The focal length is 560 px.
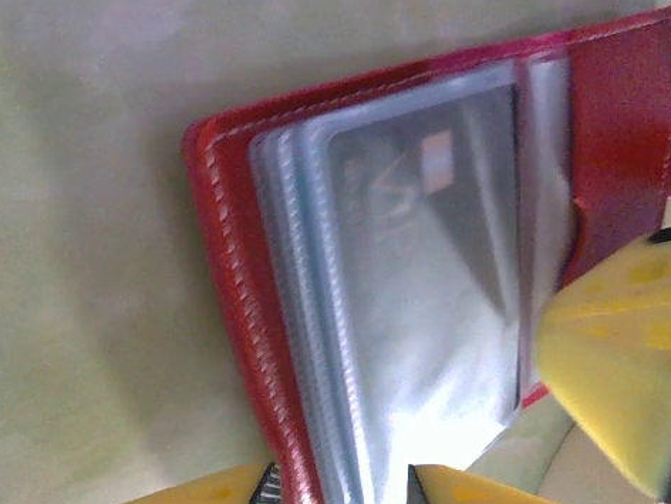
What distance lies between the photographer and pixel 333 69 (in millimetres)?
107

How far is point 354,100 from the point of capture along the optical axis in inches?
3.95

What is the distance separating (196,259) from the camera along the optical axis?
0.323ft

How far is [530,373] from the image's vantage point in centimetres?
15.7

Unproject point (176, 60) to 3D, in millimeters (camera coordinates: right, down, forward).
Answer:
(-25, -30, 89)

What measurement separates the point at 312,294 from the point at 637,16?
0.419 ft

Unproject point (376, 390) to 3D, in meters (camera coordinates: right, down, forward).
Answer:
(0.008, 0.029, 0.114)

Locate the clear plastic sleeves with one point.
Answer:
[435, 311]

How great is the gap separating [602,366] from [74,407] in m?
0.104

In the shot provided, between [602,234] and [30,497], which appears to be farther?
[602,234]

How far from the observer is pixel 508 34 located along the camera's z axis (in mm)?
134

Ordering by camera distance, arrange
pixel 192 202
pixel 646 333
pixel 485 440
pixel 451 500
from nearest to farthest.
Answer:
pixel 451 500
pixel 192 202
pixel 646 333
pixel 485 440

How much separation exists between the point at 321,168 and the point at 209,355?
0.041 metres

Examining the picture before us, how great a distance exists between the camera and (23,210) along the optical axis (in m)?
0.080

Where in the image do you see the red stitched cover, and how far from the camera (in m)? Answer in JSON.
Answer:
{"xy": [229, 284], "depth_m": 0.093}

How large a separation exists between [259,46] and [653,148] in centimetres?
13.4

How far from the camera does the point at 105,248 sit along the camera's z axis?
8.9cm

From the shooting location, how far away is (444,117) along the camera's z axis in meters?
0.112

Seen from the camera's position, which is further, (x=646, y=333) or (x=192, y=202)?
(x=646, y=333)
